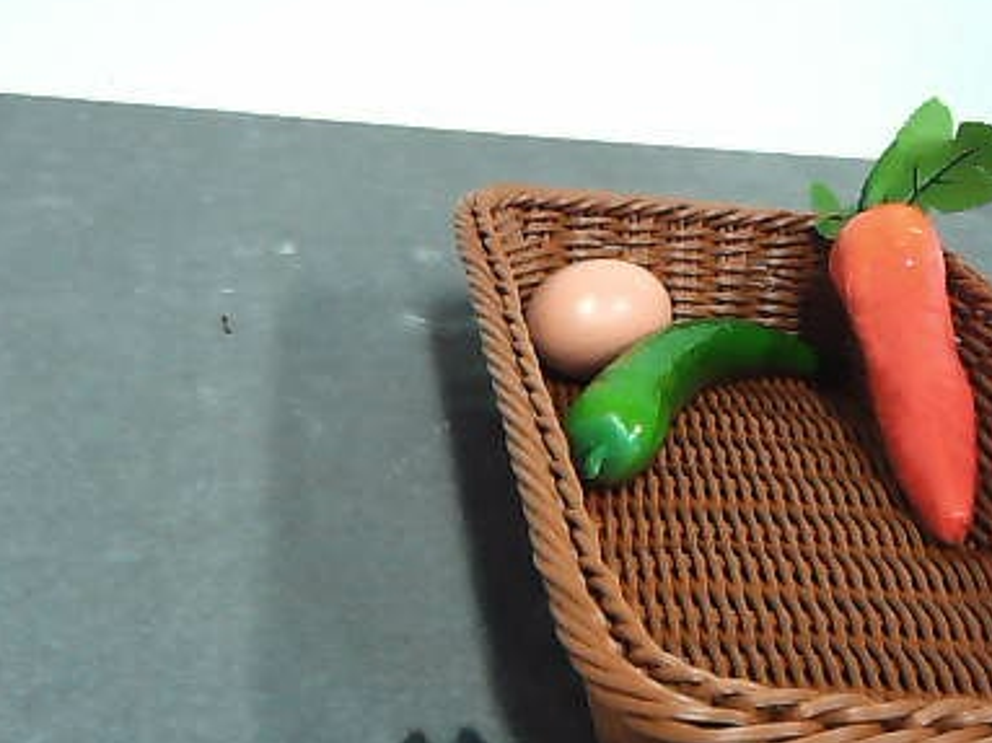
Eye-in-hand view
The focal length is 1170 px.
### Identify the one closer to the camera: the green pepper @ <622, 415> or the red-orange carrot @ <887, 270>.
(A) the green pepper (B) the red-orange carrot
A

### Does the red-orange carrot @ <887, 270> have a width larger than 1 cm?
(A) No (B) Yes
B

